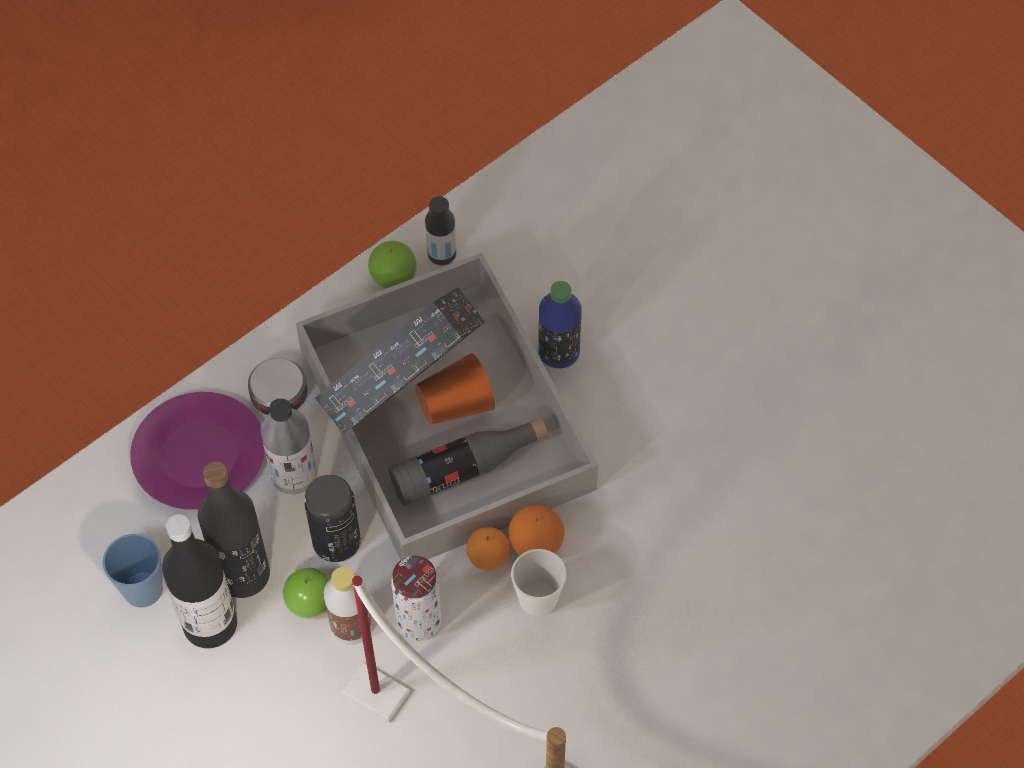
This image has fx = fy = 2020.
**Question:** Need depth of the bottle at pixel (x=288, y=448) from the camera.
[A] 4.1 m
[B] 2.8 m
**Answer:** B

**Question:** How far does the camera sit from the surface at (x=503, y=252)?
[A] 5.2 m
[B] 8.8 m
[C] 3.1 m
**Answer:** C

**Question:** What's the depth to the jar at pixel (x=332, y=518)?
[A] 3.9 m
[B] 2.7 m
[C] 5.6 m
**Answer:** B

**Question:** what is distance of the cup at pixel (x=456, y=391) to the camera
[A] 2.0 m
[B] 2.9 m
[C] 5.9 m
[D] 4.1 m
**Answer:** B

